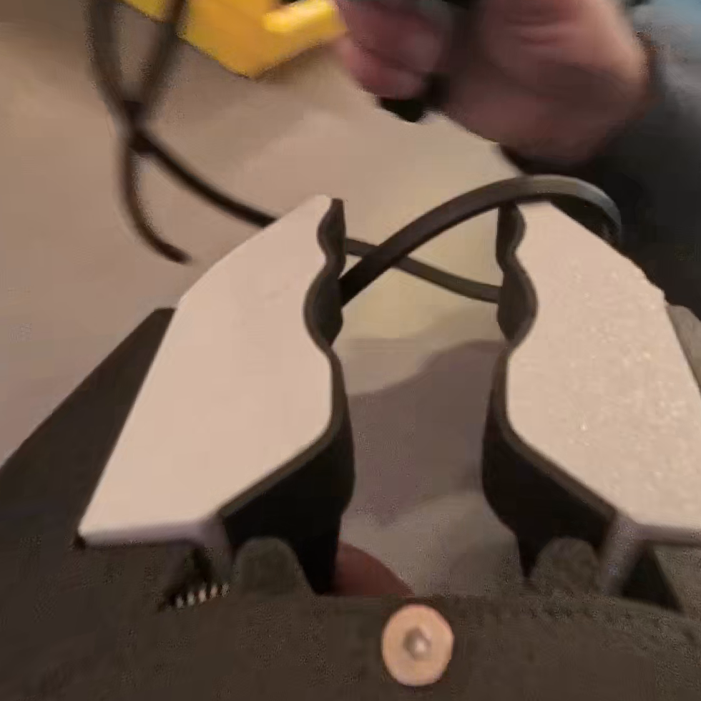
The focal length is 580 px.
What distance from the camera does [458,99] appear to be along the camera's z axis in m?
0.233

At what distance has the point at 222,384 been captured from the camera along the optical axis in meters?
0.083

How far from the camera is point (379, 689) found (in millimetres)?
53

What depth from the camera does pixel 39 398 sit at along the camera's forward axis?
26.2 cm

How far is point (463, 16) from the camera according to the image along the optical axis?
0.197 m

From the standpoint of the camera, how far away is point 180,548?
2.69 inches

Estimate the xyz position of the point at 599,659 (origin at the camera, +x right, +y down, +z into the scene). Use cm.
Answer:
(2.1, 2.5, 5.1)

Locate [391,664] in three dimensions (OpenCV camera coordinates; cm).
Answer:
(0.4, 2.6, 5.5)

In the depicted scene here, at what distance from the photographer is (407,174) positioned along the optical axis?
1.365 feet

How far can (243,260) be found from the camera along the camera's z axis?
0.344 ft

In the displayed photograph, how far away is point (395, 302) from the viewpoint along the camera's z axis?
1.134ft
